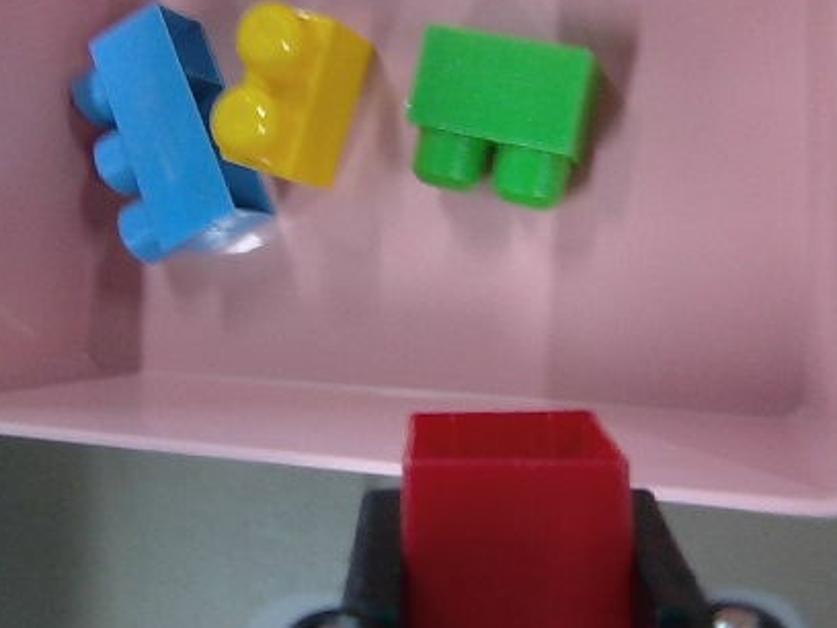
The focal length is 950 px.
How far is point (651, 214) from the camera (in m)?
0.360
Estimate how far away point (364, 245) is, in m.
0.394
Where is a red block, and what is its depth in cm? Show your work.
Position in the image: (517, 512)
Opposite edges: (403, 554), (632, 554)
Span in the image = 632 - 403 = 229 px
Real span ~ 3.3 cm
Distance from the camera = focal length * real span / span in the image = 950 * 3.3 / 229 = 13.7 cm
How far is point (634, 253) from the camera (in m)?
0.360
